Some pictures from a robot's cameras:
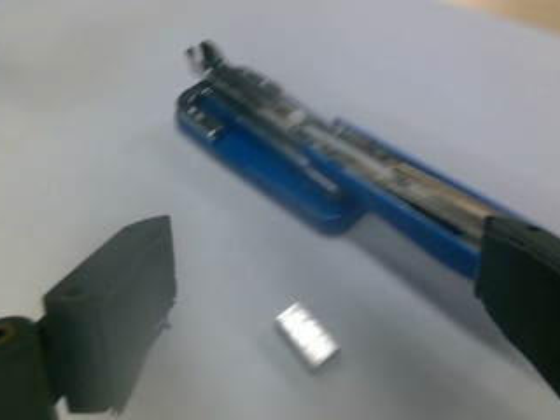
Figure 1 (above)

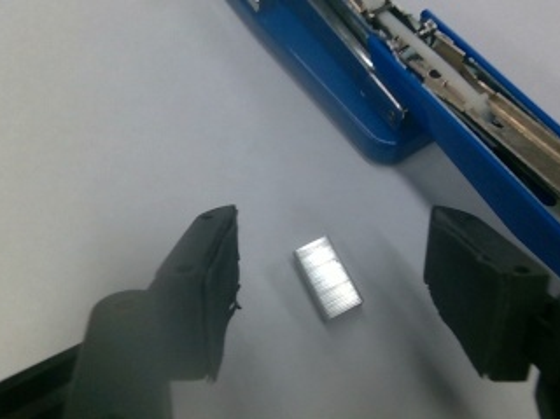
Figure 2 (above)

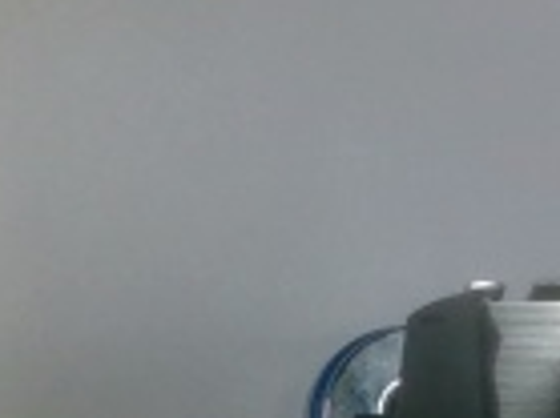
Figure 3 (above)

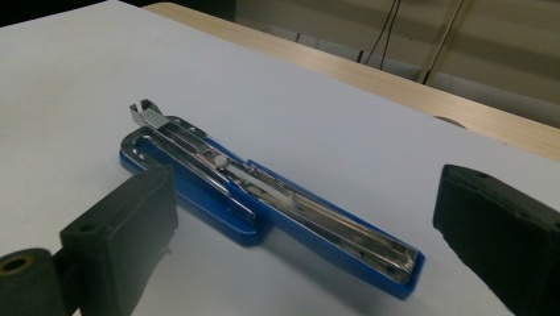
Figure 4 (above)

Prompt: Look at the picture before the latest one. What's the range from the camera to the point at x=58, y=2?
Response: 19.1 cm.

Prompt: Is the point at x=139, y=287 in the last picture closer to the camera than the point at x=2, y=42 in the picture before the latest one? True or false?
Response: True.

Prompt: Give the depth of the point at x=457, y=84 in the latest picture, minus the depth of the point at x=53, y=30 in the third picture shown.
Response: 107.8 cm.

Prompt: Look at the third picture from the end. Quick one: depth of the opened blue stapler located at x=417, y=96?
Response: 11.6 cm.

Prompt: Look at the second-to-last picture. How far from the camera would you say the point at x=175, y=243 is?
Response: 16.2 cm.

